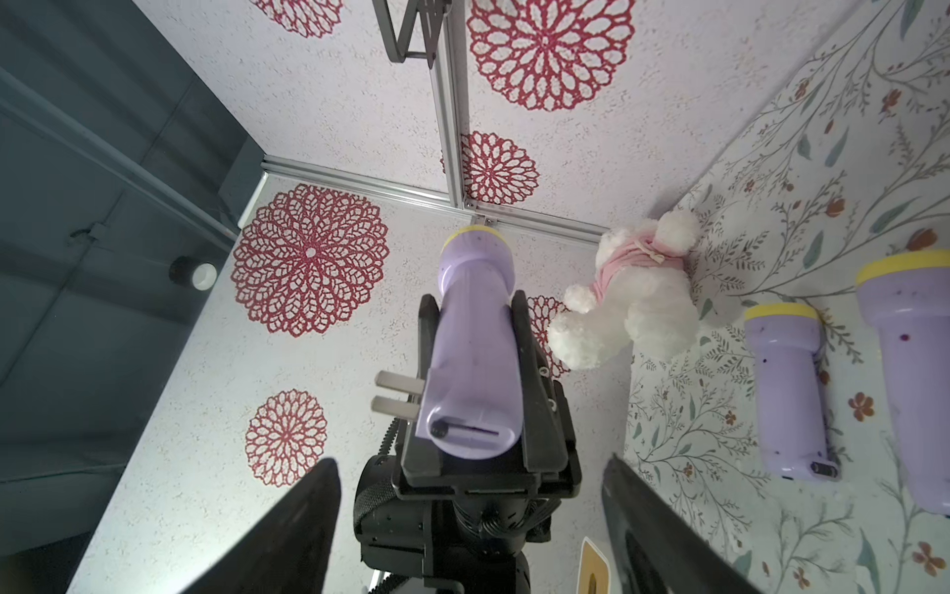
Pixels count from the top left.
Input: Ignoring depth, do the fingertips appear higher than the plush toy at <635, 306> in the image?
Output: no
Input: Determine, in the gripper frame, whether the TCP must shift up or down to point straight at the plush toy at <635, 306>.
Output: down
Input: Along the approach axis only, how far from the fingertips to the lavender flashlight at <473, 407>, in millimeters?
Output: 18
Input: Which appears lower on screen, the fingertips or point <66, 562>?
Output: point <66, 562>
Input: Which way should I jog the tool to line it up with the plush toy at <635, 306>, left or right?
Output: right
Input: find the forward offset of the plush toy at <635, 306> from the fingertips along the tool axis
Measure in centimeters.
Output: 27.4
